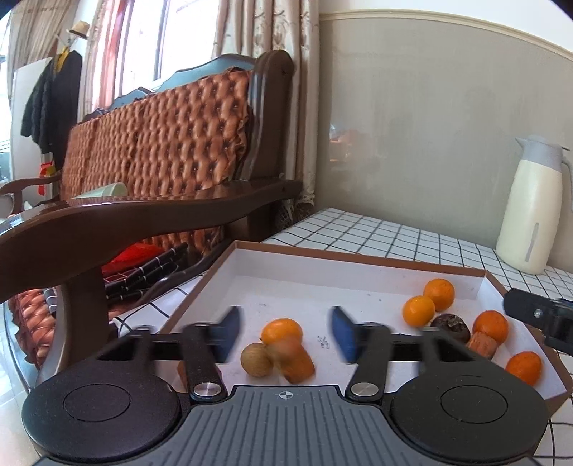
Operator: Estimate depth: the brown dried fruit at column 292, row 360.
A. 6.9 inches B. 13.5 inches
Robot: A
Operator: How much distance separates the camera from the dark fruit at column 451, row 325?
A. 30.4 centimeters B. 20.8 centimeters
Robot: B
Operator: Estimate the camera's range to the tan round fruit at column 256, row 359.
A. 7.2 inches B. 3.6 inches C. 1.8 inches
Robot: A
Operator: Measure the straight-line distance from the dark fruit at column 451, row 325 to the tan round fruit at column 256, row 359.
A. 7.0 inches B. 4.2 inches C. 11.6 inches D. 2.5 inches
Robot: A
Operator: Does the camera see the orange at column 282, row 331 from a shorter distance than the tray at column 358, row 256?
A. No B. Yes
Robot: B
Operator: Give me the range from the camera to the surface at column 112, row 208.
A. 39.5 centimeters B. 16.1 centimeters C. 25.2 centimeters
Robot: C
